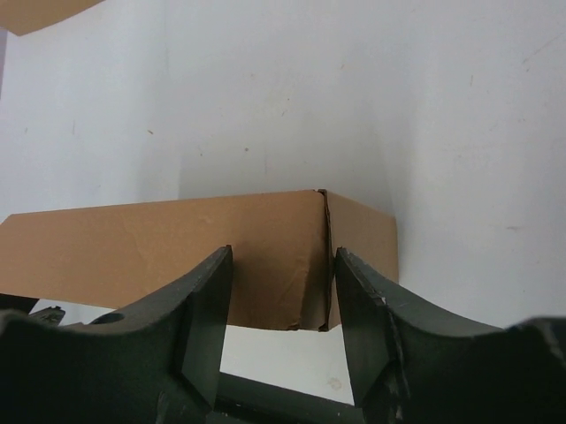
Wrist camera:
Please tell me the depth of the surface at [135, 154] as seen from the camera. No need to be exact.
about 47 centimetres

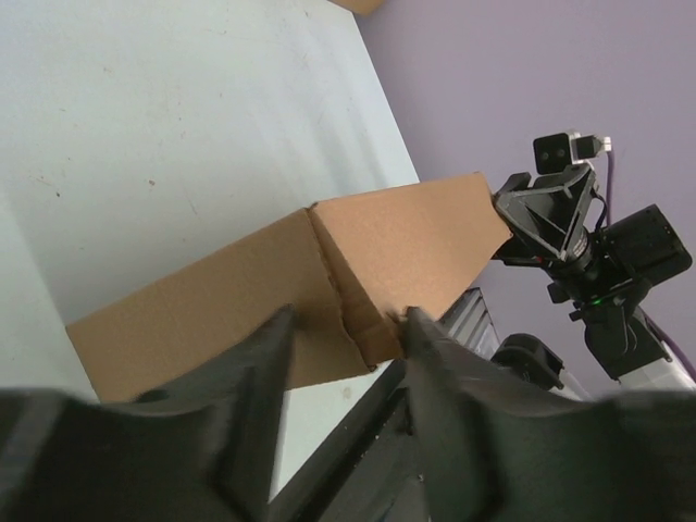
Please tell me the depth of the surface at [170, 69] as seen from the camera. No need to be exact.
about 35 centimetres

